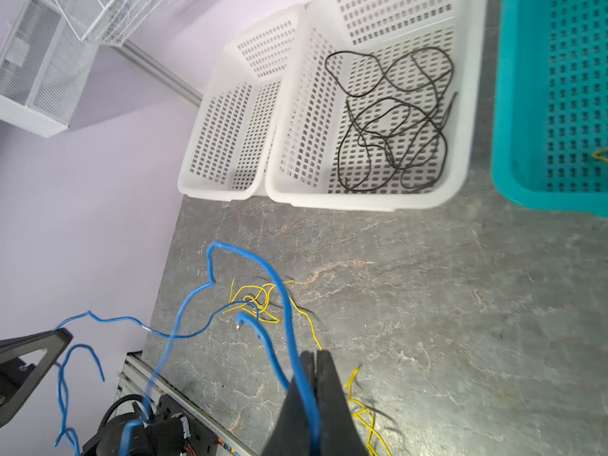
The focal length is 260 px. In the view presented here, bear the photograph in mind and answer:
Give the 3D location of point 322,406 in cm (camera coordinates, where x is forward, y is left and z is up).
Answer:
(7.1, -0.5, -4.5)

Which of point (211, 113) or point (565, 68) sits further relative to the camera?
point (211, 113)

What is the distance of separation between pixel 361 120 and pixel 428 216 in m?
0.194

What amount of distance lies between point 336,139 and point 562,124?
0.295m

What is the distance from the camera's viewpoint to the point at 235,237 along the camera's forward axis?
1.872ft

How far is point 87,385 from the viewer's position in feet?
2.188

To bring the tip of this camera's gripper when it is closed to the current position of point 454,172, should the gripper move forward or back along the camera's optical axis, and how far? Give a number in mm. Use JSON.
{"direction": "forward", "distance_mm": 132}

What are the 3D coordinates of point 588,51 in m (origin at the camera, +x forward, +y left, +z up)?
(0.266, -0.318, 0.185)

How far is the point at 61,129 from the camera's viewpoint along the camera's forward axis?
0.497 meters

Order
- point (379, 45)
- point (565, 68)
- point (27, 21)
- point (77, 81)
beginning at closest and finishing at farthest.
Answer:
point (565, 68) < point (379, 45) < point (77, 81) < point (27, 21)

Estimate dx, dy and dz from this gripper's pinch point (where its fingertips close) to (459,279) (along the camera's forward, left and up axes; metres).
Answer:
(0.203, -0.183, -0.009)

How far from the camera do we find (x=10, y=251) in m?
0.548

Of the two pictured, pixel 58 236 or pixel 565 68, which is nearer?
pixel 565 68

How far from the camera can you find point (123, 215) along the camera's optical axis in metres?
0.696

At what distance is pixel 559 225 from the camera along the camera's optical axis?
25.6 cm

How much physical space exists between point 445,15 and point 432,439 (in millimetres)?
531

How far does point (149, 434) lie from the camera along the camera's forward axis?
1.452 feet

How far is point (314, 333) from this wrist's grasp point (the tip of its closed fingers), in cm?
32.1

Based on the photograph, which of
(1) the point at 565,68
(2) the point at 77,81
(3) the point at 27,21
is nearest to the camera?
(1) the point at 565,68

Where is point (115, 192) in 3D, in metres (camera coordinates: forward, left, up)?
(0.681, 0.487, 0.087)

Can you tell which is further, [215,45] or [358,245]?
[215,45]

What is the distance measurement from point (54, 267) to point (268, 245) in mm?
502

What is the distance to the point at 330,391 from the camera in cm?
7.6

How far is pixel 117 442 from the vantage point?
16.45 inches

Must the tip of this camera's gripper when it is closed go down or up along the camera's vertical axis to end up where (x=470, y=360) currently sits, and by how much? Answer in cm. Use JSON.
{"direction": "down", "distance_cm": 8.8}

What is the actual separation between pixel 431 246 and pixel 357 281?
111 mm

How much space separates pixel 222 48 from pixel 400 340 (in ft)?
2.327
